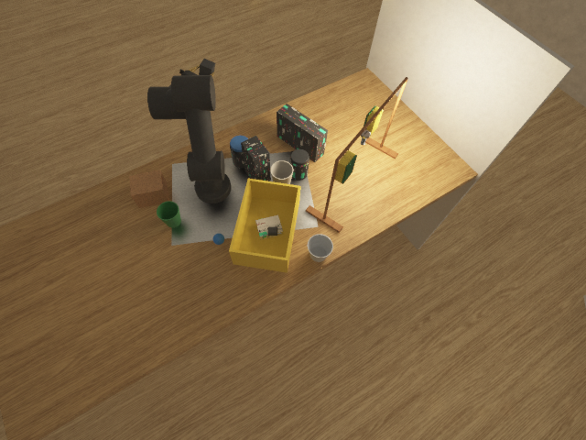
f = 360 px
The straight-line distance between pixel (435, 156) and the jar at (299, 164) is 63 centimeters.
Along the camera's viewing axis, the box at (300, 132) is 144 centimeters out.
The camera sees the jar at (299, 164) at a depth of 138 centimeters.
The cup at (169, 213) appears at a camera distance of 137 centimeters.
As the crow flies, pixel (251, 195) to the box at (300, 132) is 33 centimeters.
